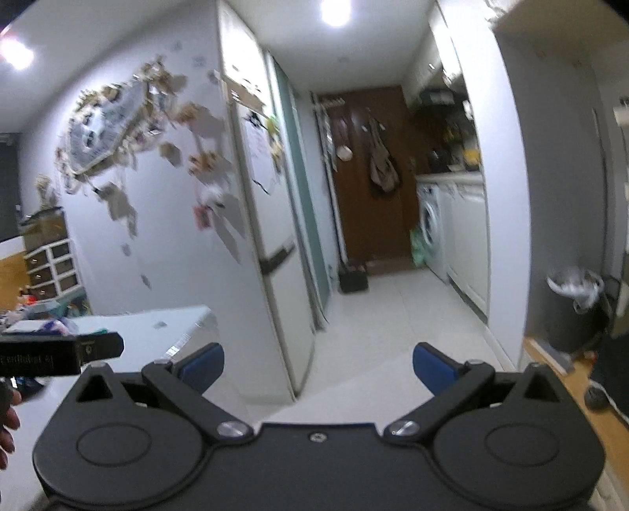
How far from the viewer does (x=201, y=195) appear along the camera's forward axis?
1.04m

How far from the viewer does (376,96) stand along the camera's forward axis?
8.833 ft

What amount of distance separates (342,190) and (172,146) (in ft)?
7.17

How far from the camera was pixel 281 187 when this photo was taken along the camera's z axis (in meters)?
1.46

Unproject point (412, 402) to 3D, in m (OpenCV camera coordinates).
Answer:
(0.401, 0.573, 1.169)

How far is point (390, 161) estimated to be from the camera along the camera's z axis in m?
2.88

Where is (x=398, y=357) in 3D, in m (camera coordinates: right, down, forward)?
(0.420, 0.463, 1.524)

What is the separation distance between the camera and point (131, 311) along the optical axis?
128.1 centimetres

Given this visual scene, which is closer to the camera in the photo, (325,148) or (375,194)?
(325,148)

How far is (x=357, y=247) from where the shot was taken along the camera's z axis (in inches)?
124.63

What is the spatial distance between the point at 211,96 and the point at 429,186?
1.93 metres

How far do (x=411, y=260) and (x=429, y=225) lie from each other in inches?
27.46

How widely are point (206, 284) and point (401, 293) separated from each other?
5.434 feet

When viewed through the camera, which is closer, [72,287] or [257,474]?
[257,474]

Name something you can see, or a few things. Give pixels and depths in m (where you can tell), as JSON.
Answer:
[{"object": "white bag", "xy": [579, 289]}, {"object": "wooden counter", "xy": [558, 370]}, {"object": "table", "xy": [157, 334], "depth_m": 0.487}]

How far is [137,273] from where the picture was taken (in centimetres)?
120.9

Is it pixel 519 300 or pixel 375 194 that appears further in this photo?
pixel 375 194

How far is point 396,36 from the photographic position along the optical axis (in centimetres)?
151.7
